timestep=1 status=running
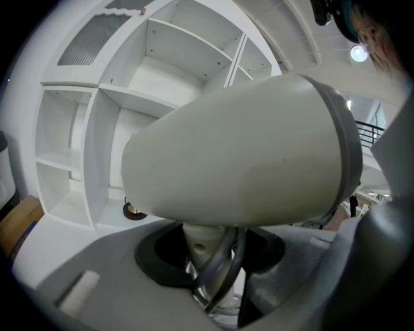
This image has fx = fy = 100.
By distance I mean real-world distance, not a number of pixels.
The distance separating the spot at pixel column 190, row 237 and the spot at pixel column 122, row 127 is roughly 22 in.
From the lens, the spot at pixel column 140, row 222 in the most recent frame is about 14 in away.
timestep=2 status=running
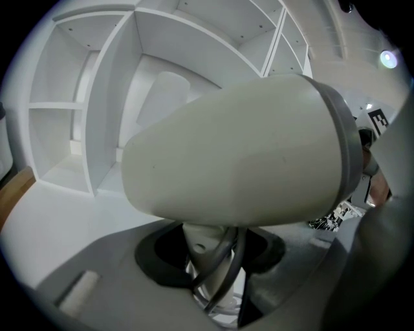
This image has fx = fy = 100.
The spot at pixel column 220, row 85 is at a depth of 15 in.
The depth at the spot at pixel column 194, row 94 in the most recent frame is 15 in.
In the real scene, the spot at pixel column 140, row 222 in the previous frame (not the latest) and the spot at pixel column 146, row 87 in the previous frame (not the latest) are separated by 26 in, point to point.
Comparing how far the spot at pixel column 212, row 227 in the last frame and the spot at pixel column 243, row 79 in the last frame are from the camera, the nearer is the spot at pixel column 212, row 227 in the last frame.
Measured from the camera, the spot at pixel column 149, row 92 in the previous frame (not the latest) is 14 in away.
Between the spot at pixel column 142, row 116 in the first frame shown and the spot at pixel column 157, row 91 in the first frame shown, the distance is 6 in.
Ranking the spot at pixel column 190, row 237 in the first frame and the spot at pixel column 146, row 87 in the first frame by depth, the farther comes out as the spot at pixel column 146, row 87 in the first frame.
